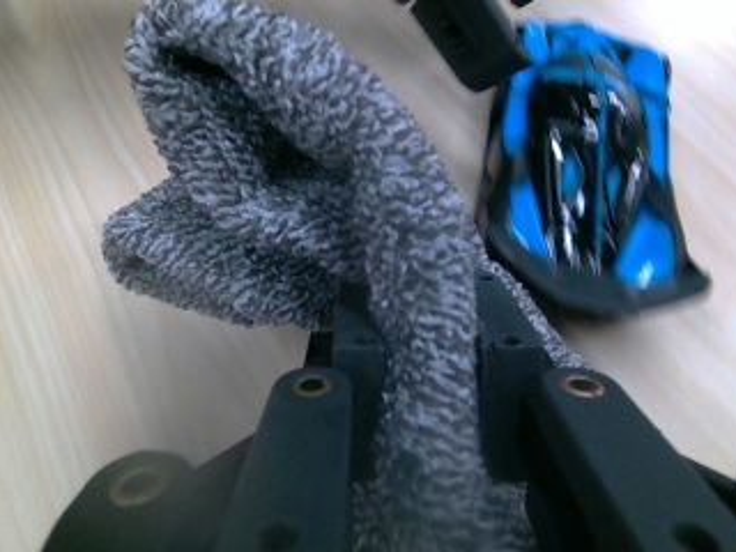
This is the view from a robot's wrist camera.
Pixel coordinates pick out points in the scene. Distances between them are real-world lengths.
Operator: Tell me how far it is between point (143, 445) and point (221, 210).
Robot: 9.4 cm
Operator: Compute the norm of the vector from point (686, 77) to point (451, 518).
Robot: 24.8 cm
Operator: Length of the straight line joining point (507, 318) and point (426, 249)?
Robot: 1.9 cm
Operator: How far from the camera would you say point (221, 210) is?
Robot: 9.0 cm
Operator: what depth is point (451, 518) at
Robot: 7.4 cm
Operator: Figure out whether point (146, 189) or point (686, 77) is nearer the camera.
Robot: Point (146, 189)
